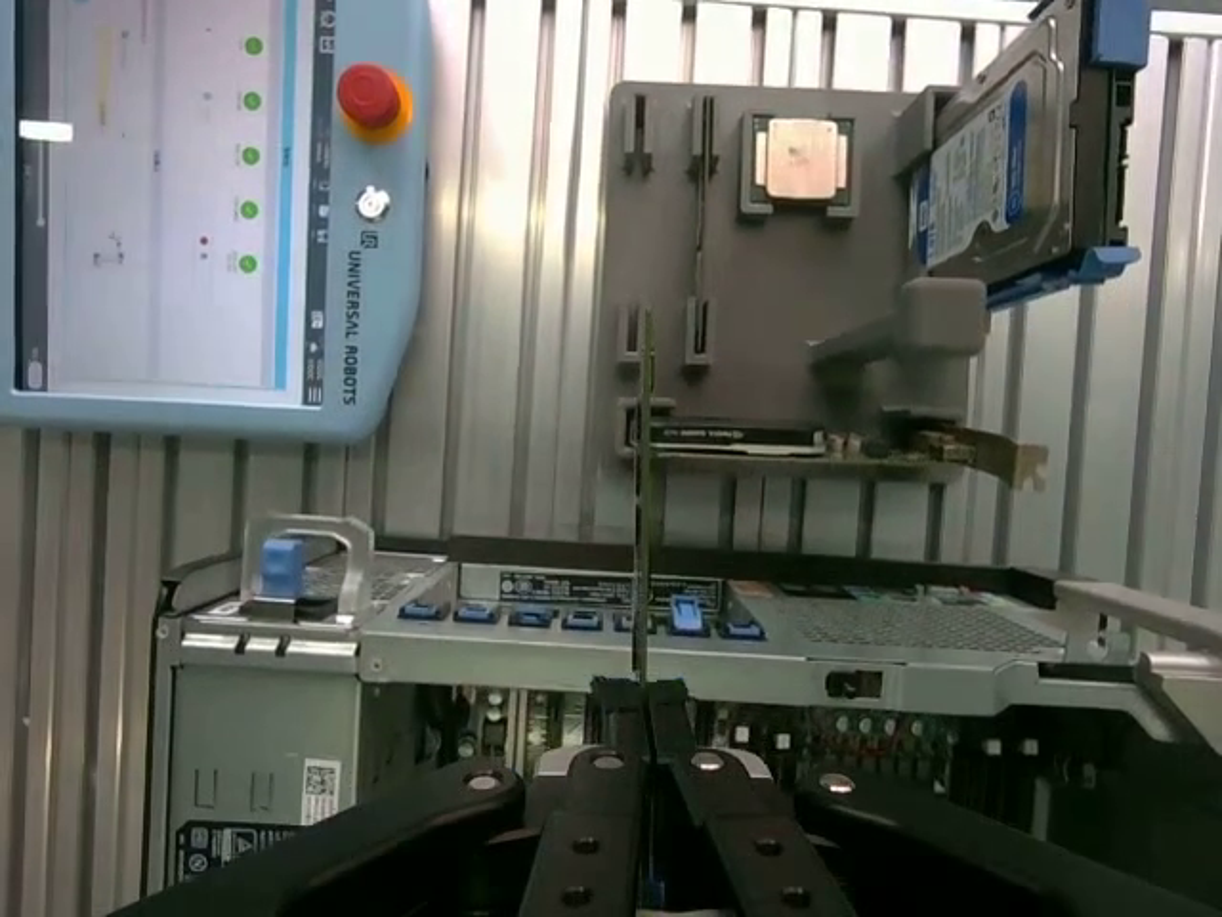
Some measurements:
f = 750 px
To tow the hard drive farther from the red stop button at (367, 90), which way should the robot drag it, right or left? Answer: right
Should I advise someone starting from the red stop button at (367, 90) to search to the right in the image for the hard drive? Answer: yes
